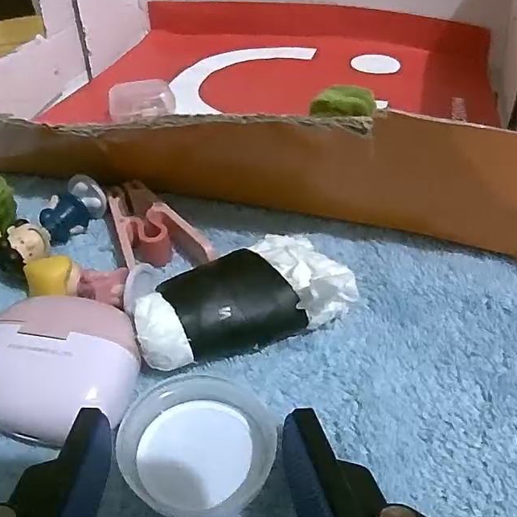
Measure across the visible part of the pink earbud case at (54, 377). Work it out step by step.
Actual size: about 4.5 cm
Edges: (34, 444), (80, 297)
Size in pixels = sqrt((80 - 34)^2 + (444 - 297)^2) = 154 px
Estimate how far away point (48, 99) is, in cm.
28.3
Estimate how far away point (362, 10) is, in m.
0.29
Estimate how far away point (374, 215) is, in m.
0.17
